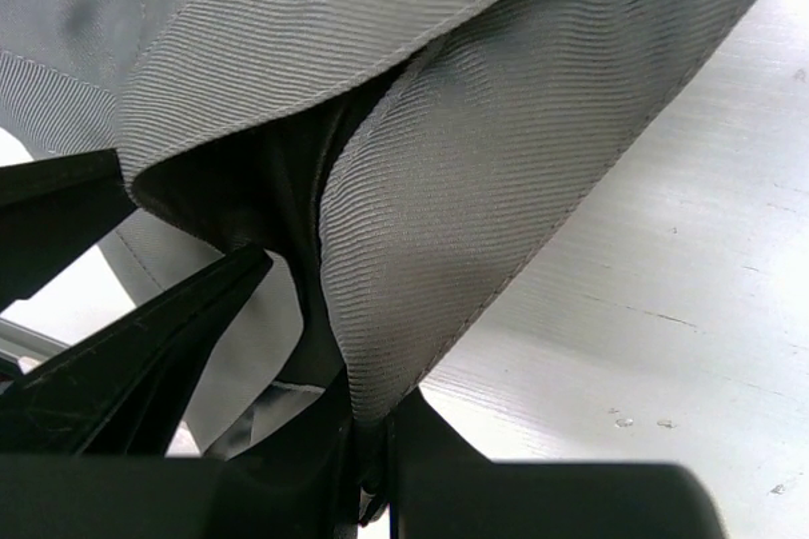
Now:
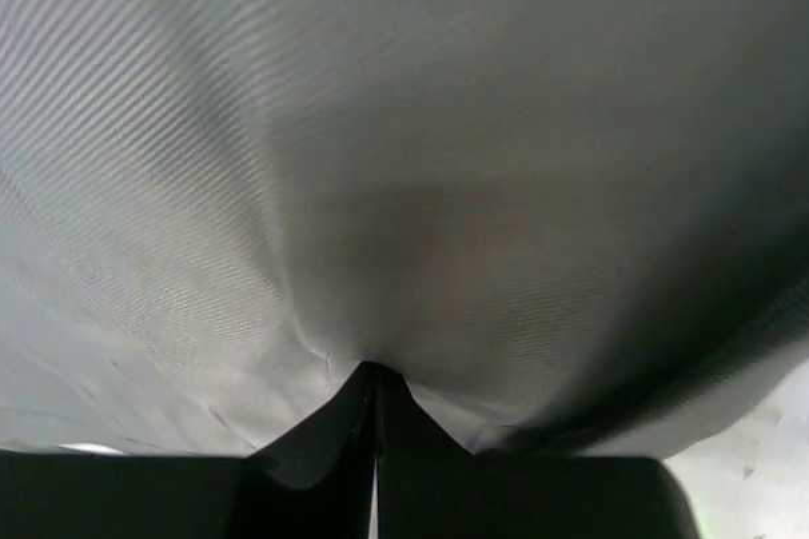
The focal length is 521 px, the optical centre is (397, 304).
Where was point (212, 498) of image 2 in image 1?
on the gripper
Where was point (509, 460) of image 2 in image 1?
on the gripper
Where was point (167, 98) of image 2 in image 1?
out of view
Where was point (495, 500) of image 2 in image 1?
on the gripper
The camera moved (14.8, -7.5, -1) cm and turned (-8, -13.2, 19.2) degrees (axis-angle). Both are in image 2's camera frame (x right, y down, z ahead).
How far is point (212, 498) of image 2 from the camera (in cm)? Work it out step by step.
Same point in image 1: it moves with the camera, so can't triangulate
Estimated depth ≈ 3.1 cm
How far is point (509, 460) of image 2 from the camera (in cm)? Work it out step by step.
Same point in image 1: it moves with the camera, so can't triangulate
Estimated depth ≈ 3.3 cm
